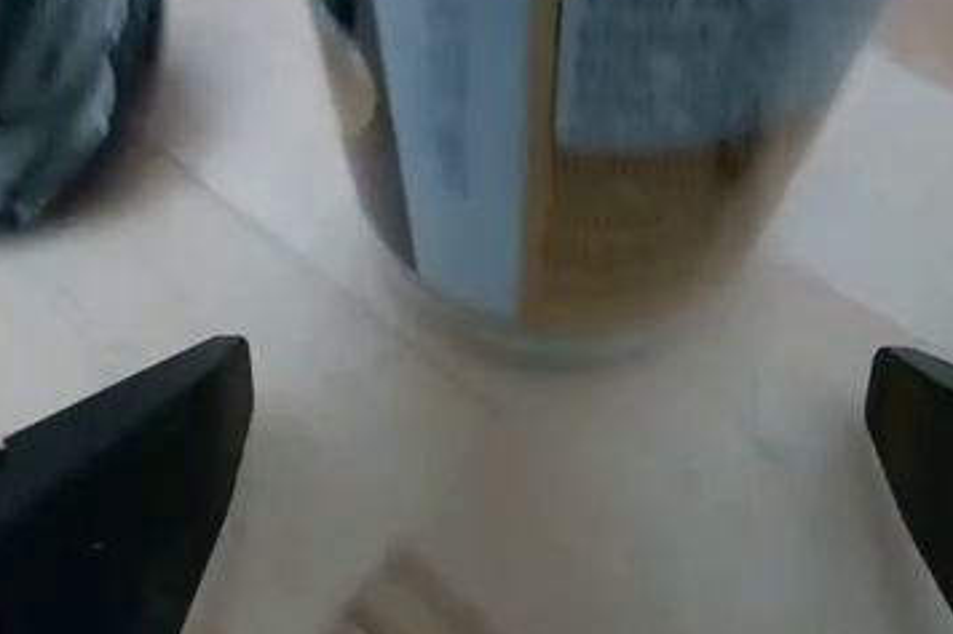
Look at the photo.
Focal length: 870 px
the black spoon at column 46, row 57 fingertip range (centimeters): 9
